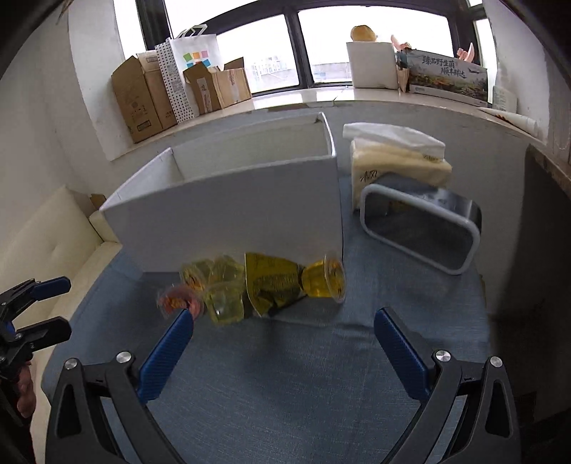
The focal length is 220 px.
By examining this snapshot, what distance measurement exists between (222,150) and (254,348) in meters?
0.316

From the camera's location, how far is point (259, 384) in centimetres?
15.3

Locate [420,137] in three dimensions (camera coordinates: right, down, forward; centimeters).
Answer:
(16.4, -12.9, 19.7)

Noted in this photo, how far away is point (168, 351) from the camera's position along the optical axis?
7.8cm

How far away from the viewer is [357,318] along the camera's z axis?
0.179m

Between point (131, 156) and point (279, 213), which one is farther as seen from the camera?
point (131, 156)

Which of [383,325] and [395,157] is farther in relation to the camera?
[395,157]

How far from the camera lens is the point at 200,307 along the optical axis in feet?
0.678

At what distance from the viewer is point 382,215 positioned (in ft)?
0.747

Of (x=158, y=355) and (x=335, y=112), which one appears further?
(x=335, y=112)

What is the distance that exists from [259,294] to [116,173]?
938 millimetres

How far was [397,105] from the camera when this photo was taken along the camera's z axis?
1.004 ft

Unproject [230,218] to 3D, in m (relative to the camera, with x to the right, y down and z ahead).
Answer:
(-0.047, -0.026, 0.197)

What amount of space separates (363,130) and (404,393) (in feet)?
0.879

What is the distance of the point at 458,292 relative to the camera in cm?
16.4

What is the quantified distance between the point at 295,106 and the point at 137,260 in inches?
15.74

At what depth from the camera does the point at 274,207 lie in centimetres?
18.4
